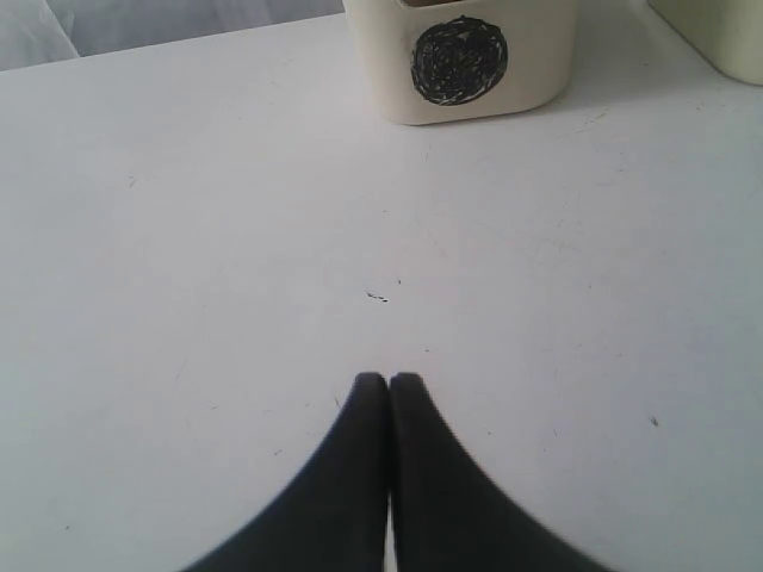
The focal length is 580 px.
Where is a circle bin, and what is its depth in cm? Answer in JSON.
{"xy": [441, 60], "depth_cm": 35.4}
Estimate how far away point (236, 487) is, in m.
0.230
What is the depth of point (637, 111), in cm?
38.8
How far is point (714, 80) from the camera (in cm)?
40.1
